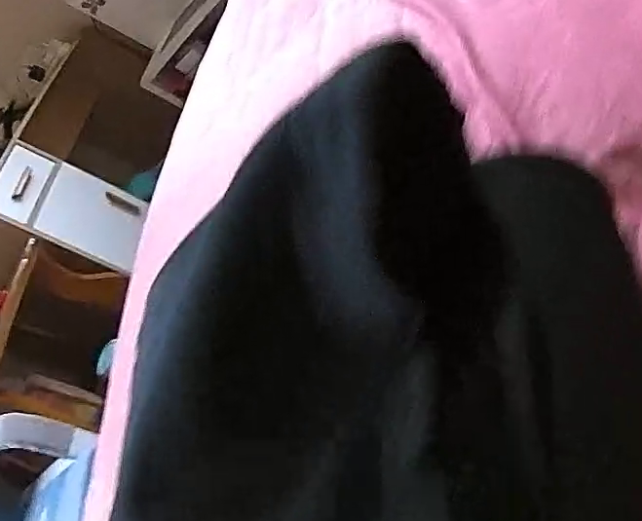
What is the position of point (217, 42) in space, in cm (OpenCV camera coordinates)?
(-18.6, -40.3, 103.6)

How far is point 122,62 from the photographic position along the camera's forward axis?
221.9 centimetres

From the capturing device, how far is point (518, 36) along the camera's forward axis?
1.050 feet

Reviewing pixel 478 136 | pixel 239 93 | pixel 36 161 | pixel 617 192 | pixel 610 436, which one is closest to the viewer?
pixel 610 436

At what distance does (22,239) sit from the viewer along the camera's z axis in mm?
1653

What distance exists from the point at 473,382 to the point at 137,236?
1.817 m

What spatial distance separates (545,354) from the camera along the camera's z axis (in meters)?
0.179

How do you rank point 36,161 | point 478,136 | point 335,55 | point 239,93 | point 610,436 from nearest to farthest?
1. point 610,436
2. point 478,136
3. point 335,55
4. point 239,93
5. point 36,161

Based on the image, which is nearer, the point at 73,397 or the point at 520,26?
the point at 520,26

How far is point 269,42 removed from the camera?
726 millimetres

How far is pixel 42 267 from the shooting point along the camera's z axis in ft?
5.243

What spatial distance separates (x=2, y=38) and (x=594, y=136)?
259.3cm

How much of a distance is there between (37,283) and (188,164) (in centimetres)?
108.5

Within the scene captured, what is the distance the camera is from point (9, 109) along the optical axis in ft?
7.071

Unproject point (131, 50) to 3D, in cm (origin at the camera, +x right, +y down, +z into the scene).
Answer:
(-72.9, -85.3, 218.3)

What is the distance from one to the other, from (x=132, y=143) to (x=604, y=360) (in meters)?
2.531

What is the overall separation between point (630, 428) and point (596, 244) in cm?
7.1

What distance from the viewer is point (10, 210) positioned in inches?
63.54

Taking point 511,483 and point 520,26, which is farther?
point 520,26

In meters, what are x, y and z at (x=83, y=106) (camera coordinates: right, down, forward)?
(-0.924, -0.650, 2.214)

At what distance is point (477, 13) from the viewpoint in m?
0.368

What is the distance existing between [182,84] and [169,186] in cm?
141.2

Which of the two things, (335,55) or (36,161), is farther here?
(36,161)
